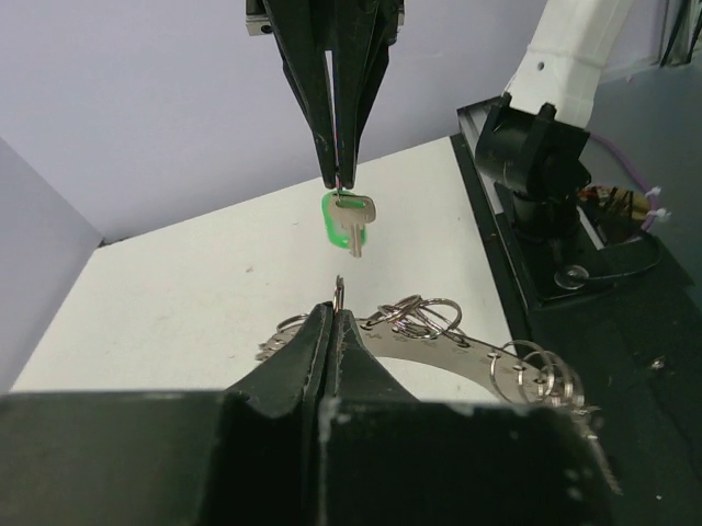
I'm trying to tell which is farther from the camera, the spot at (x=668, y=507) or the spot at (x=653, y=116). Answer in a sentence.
The spot at (x=653, y=116), it's more distant.
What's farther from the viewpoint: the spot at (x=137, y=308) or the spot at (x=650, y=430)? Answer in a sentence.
That's the spot at (x=137, y=308).
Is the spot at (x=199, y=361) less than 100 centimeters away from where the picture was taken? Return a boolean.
True
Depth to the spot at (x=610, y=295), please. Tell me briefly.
Looks like 39.6 centimeters.
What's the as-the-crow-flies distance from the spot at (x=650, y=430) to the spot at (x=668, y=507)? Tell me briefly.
Looks like 5.2 centimeters.
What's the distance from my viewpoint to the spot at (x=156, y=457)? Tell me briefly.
3.1 centimeters.
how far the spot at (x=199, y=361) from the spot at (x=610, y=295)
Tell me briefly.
~45.7 centimeters
